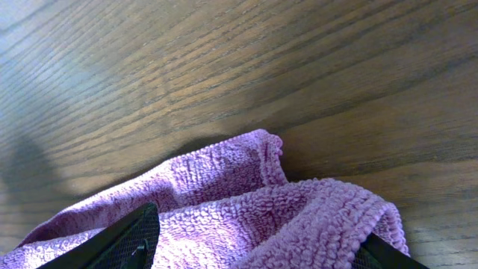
Input: The purple cloth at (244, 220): how far in front of the fingers, along the direction the hand points, in metres? Tell me briefly.
Output: 0.019 metres or so.
Input: Estimate how far the purple cloth sits to the left or right of the gripper tips. Report lengths in metres. Tell me briefly.
Output: I'd say 0.004 metres to the right.
